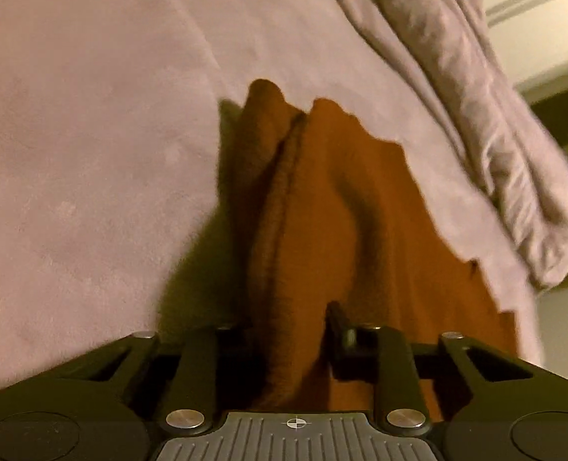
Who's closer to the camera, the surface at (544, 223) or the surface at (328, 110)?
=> the surface at (328, 110)
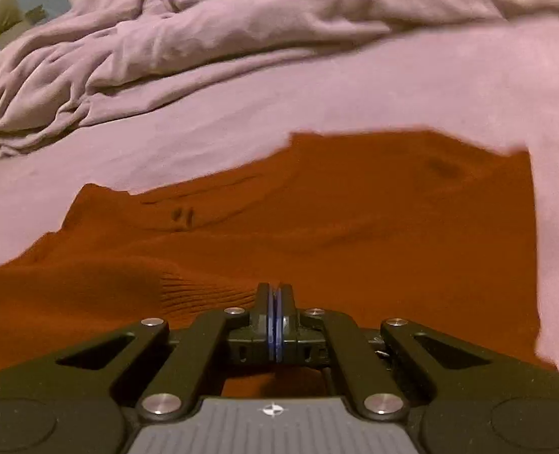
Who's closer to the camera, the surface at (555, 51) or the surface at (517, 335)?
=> the surface at (517, 335)
